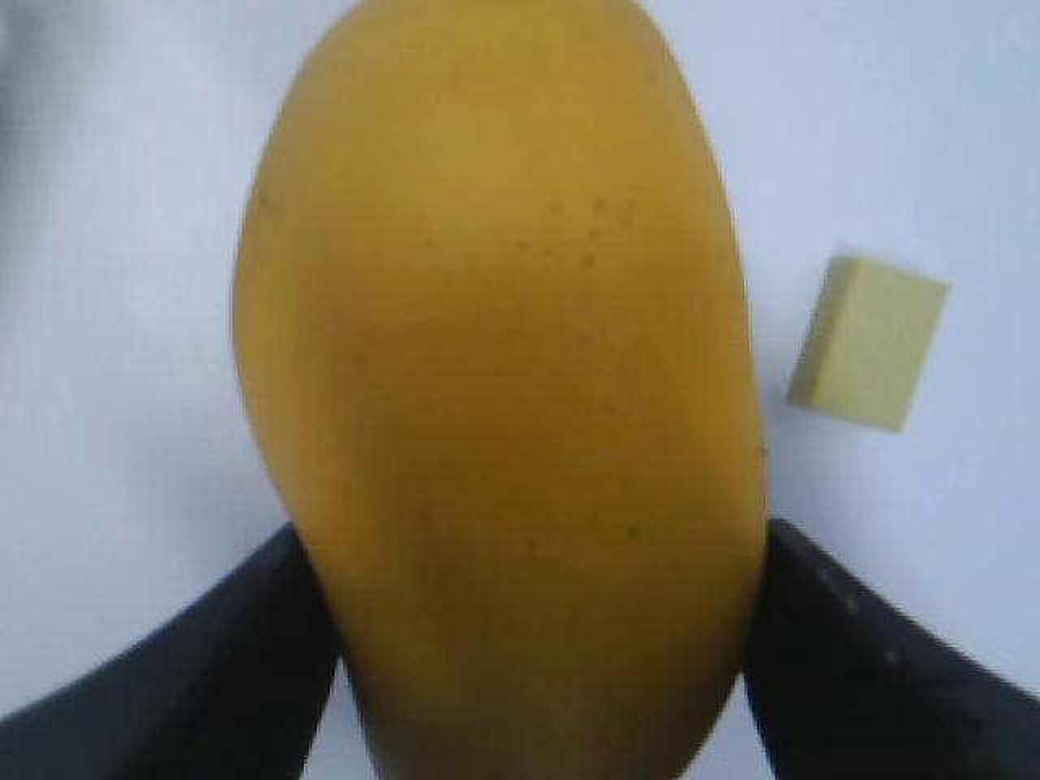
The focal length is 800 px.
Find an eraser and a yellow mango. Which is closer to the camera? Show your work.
Eraser: at (870, 342), depth ≈ 16.4 cm
Yellow mango: at (496, 374), depth ≈ 7.5 cm
Compare the depths: 7.5 < 16.4
Answer: yellow mango
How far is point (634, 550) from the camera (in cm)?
8.3
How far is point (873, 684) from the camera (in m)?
0.078
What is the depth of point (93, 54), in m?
0.148
